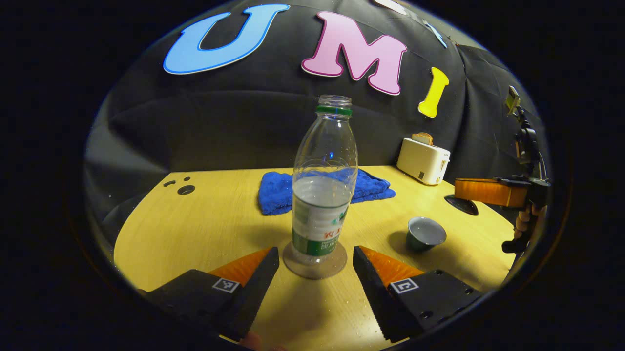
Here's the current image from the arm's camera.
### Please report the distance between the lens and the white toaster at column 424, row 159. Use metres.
Approximately 0.492 metres.

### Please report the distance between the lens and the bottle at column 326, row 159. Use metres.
Approximately 0.126 metres.

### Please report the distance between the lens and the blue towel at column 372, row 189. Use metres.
Approximately 0.392 metres.

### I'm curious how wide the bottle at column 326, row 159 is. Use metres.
Something like 0.060 metres.

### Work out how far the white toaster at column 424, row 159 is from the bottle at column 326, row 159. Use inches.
About 22.1 inches, straight-line.

